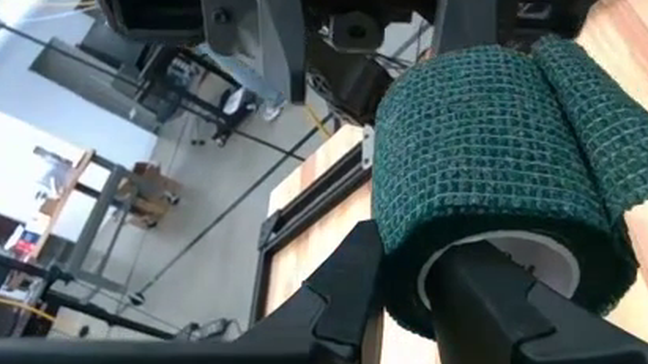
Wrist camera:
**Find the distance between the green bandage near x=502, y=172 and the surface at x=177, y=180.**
The distance is about 5.35 m.

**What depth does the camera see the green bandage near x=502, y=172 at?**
I'd say 0.08 m.

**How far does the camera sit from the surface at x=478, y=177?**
It's about 0.08 m away.

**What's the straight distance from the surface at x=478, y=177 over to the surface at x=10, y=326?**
The distance is about 2.98 m.

